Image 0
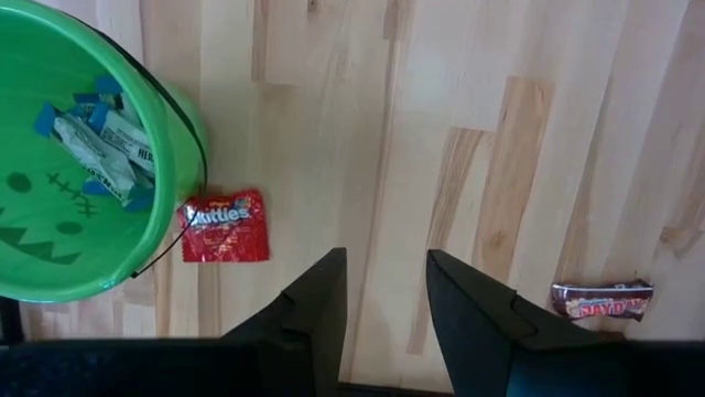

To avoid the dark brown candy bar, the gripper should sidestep left.
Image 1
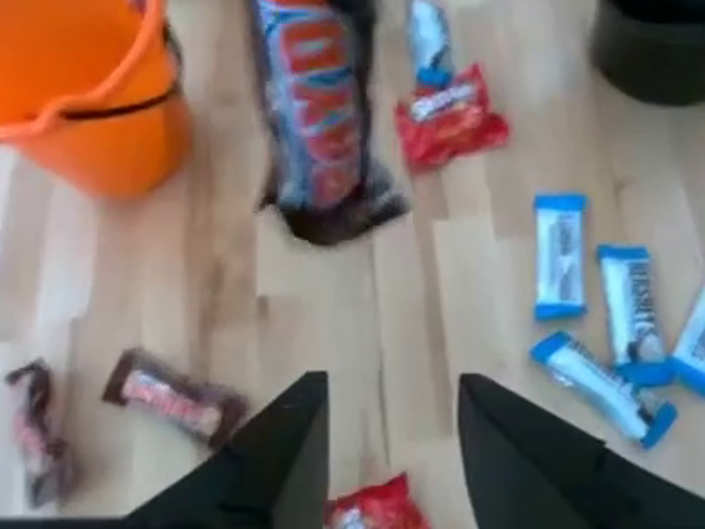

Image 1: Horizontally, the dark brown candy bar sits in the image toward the left.
